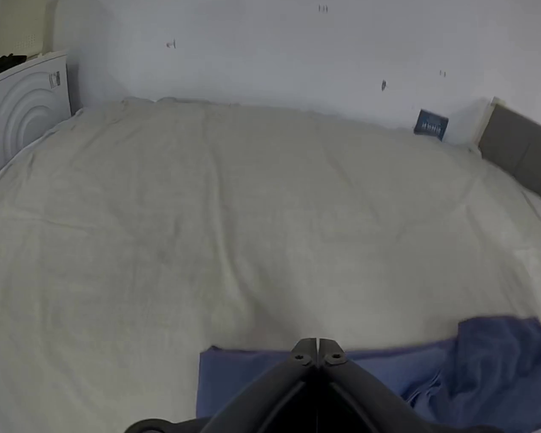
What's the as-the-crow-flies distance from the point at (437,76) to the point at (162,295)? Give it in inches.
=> It comes to 50.4 in.
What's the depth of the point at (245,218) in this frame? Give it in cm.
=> The camera is 34.8 cm from the point at (245,218).
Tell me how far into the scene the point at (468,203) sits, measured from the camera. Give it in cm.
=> I'd estimate 44.2 cm.
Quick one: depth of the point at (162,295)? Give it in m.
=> Maybe 0.243 m.
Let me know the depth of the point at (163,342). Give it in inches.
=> 8.0 in from the camera.
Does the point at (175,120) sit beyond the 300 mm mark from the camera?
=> Yes
